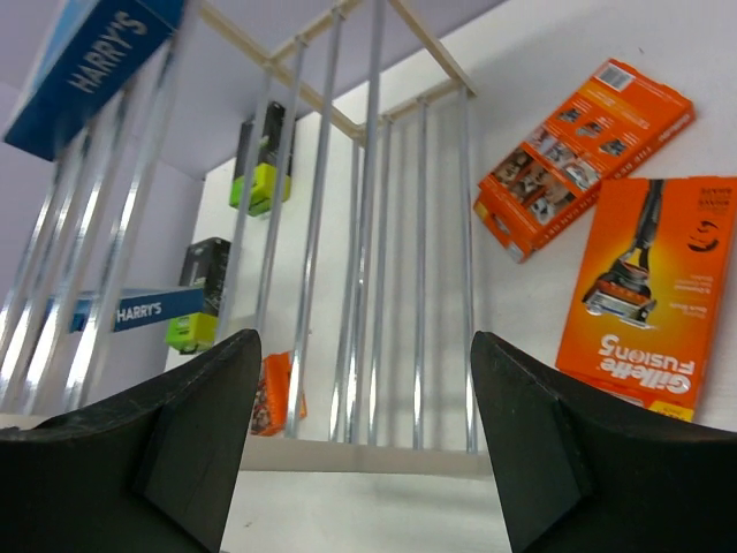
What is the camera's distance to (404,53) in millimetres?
677

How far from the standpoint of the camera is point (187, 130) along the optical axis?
2.923 ft

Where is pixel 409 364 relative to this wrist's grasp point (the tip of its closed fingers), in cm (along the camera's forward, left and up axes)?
(35.2, -5.1, -8.0)

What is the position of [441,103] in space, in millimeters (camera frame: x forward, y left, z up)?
(596, -100, 227)

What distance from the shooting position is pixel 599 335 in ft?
1.182

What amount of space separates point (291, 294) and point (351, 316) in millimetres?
135

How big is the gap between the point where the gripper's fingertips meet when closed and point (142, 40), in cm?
20.0

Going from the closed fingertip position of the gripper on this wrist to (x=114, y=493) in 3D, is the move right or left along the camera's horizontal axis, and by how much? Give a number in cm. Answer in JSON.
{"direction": "left", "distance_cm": 3.3}

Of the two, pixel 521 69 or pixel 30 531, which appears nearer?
pixel 30 531

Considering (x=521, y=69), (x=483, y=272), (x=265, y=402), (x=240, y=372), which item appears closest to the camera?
(x=240, y=372)

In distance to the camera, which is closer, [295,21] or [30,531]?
[30,531]

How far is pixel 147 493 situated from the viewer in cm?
7.3

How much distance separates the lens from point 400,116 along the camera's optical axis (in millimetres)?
612

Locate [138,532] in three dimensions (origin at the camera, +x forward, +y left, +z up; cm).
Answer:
(7.2, 3.7, -4.2)

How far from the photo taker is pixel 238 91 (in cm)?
78.9

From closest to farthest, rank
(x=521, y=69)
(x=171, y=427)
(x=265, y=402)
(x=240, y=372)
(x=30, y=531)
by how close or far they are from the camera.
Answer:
(x=30, y=531) < (x=171, y=427) < (x=240, y=372) < (x=521, y=69) < (x=265, y=402)

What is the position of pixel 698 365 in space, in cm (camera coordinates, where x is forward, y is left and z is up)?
(31.2, -23.1, -6.3)

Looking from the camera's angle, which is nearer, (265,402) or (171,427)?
(171,427)

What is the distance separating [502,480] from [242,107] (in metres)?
0.838

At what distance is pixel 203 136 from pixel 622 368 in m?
0.846

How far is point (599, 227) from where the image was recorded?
0.387 metres

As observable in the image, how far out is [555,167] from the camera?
1.413 ft

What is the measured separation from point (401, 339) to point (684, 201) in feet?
0.980

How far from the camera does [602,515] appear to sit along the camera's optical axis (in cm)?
6.7

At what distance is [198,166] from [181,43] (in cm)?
82.3

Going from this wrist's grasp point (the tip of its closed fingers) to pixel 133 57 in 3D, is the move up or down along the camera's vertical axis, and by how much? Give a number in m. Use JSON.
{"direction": "up", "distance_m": 0.137}

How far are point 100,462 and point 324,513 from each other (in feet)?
1.685
